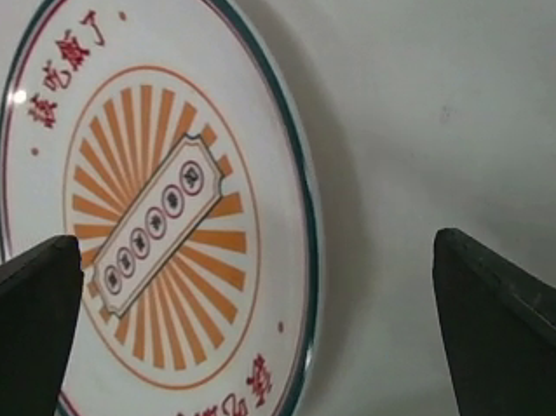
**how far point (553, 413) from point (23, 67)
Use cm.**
26.5

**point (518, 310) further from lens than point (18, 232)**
No

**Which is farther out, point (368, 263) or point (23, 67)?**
point (23, 67)

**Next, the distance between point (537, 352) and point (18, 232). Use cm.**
27.3

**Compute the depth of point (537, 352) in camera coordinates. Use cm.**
8.9

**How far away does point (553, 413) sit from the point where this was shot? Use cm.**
8.5

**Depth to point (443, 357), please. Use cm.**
17.0

